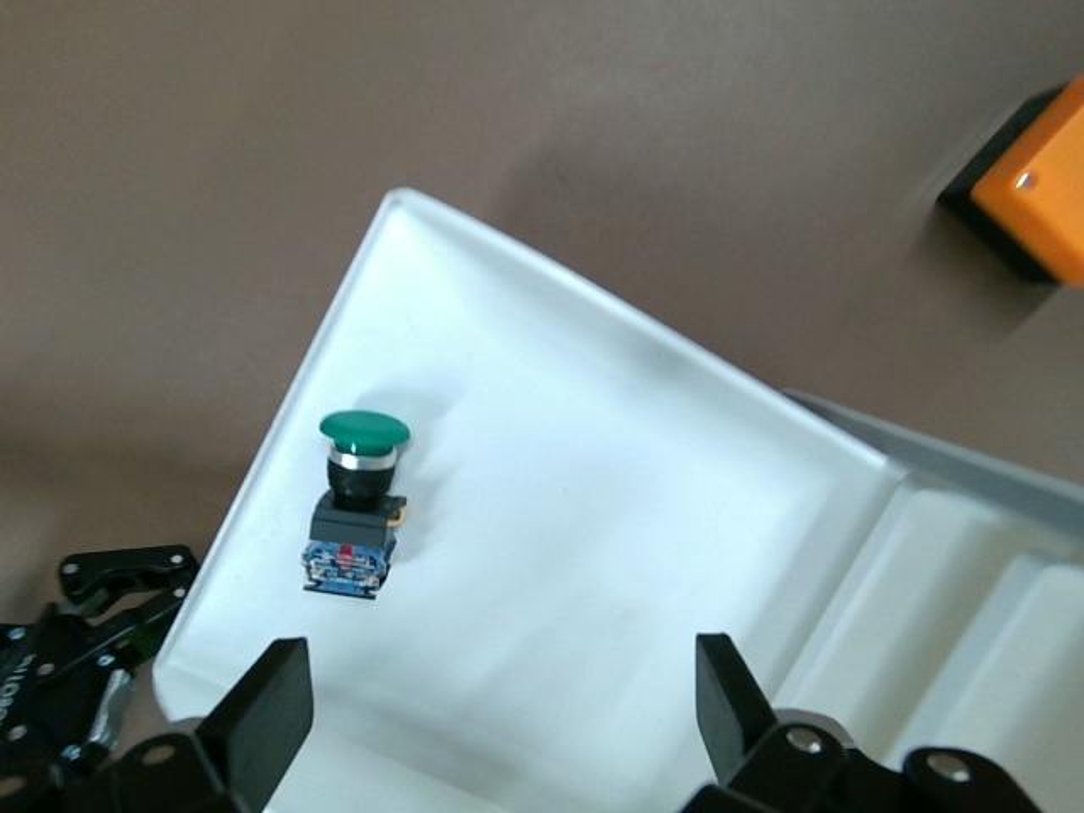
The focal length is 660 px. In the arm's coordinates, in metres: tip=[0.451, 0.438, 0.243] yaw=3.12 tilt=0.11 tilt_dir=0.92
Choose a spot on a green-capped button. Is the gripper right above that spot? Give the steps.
Green-capped button: at (359, 432)
Going straight down, the gripper lands at: (537, 481)
Error right in the picture ≈ -0.069 m
Error up in the picture ≈ 0.031 m
Picture right, in the arm's axes = (cos(yaw), sin(yaw)) = (cos(3.12), sin(3.12)) = (-1.000, 0.022)
Picture up, in the arm's axes = (-sin(yaw), cos(yaw)) = (-0.022, -1.000)
Move = error right * picture right + error up * picture up = -0.069 * (-1.000, 0.022) + 0.031 * (-0.022, -1.000) = (0.068, -0.033) m
New position = tip + move = (0.451, 0.438) + (0.068, -0.033) = (0.519, 0.405) m
Distance to move = sqrt(0.068^2 + (-0.033)^2) = 0.076 m
Lined up (within 0.02 m)? 0.076 >= 0.02, so no
